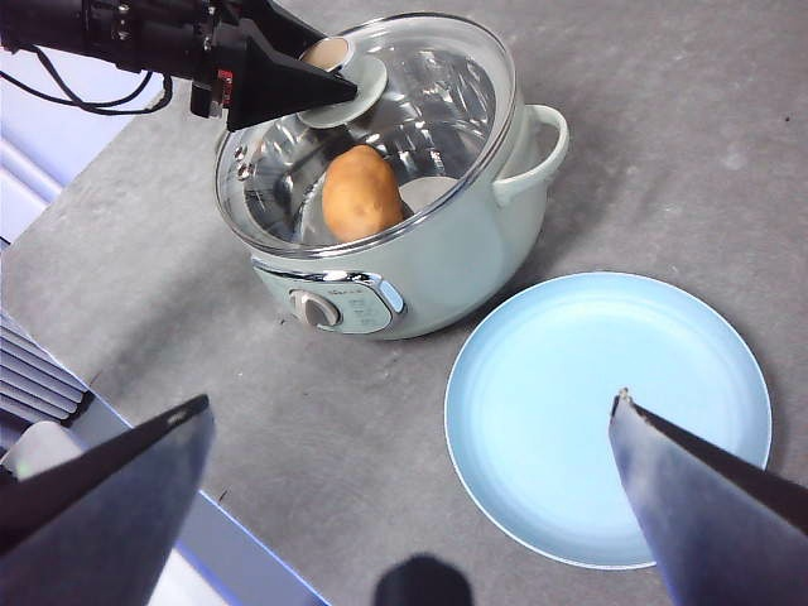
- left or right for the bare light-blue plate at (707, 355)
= right
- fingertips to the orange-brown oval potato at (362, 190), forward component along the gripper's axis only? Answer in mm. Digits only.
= 326
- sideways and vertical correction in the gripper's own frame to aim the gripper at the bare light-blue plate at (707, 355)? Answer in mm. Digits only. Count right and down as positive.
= (195, 98)
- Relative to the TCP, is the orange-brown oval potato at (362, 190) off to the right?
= no
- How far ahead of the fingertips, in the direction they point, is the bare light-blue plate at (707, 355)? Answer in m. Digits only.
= 0.224
